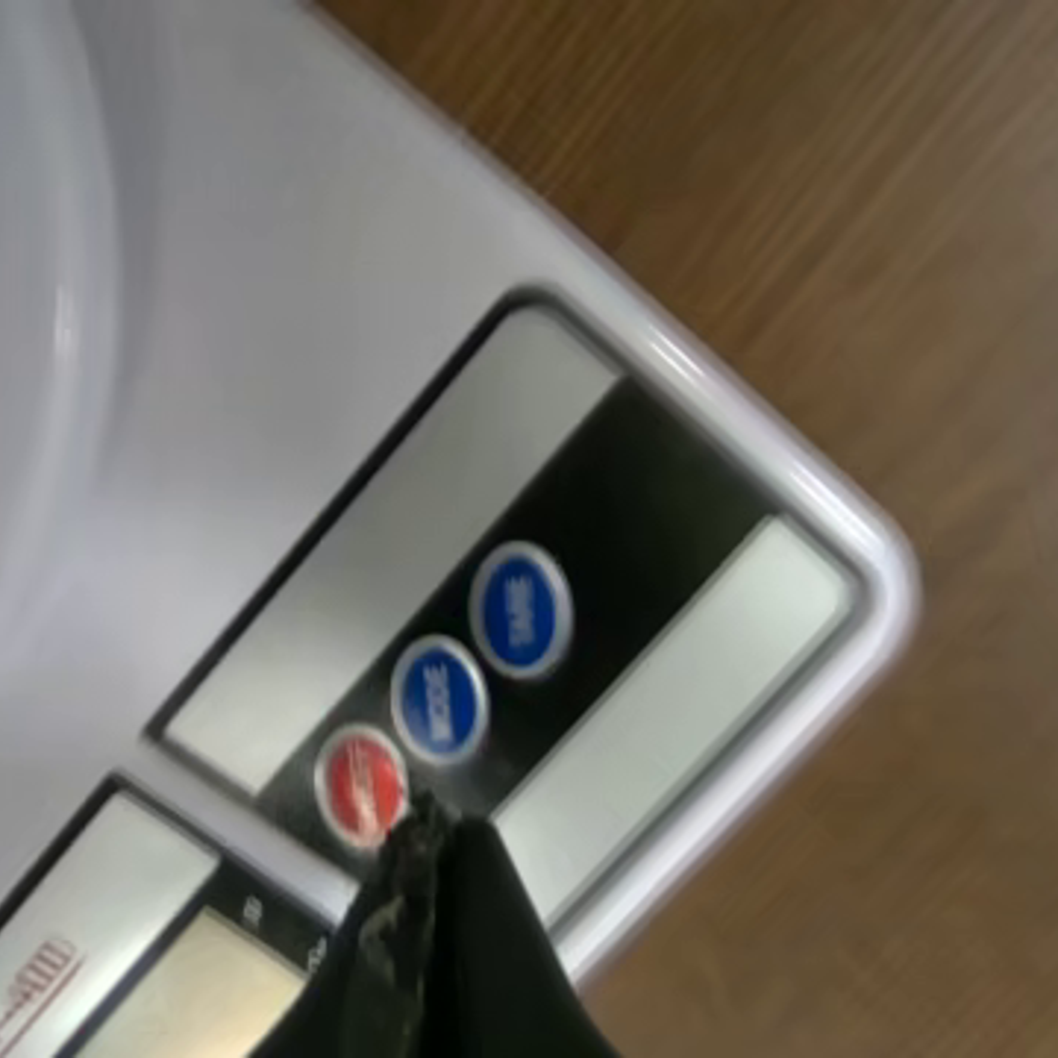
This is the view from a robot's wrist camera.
1. As seen in the frame, should the scale seen at (x=295, y=524) be carried up or down to reach the TARE button seen at (x=439, y=689)?
down
2. How do I get the blue MODE button seen at (x=524, y=601) to the location of the TARE button seen at (x=439, y=689)? Answer in camera directions: left/right, up/down, forward/back. (Unit: cm)
left: 1.0, down: 1.0, forward: 0.2
3. Relative position in the image: is the scale seen at (x=295, y=524) right or left of the blue MODE button seen at (x=524, y=601)?
left
